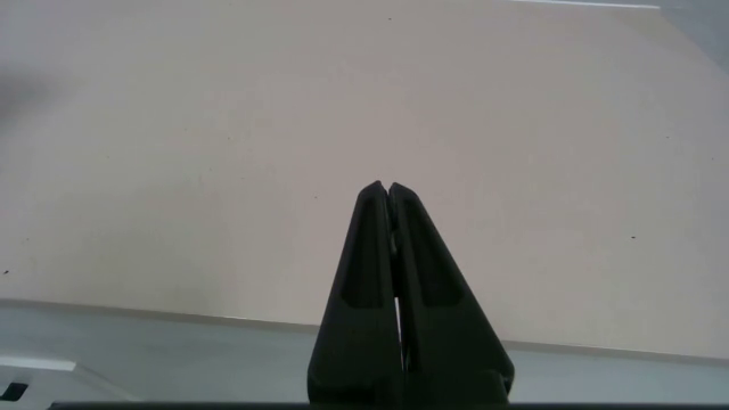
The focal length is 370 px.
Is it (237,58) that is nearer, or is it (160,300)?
(160,300)

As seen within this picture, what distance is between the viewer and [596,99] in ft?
1.348

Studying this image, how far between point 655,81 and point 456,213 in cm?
33.0

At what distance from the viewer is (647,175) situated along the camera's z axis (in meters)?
0.348

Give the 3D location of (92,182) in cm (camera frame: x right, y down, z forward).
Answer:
(-23.1, -1.9, 31.7)

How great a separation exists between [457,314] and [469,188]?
0.895ft

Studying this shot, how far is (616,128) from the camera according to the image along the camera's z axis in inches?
15.11

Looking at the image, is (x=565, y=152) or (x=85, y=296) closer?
(x=85, y=296)

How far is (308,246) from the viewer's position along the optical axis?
0.290 m

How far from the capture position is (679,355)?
0.262 metres

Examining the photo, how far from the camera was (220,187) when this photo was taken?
0.320m

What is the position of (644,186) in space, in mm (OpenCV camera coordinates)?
(260, -17, 342)

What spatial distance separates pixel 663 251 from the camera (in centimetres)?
30.4

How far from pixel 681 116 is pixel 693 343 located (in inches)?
10.23

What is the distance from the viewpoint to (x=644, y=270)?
29.4 cm

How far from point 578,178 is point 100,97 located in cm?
47.9

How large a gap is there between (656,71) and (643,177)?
193mm

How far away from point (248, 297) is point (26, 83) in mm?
362

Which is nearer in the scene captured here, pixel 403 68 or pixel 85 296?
pixel 85 296

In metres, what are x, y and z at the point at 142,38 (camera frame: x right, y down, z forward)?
(-0.267, -0.202, 0.450)

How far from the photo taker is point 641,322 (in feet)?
0.895
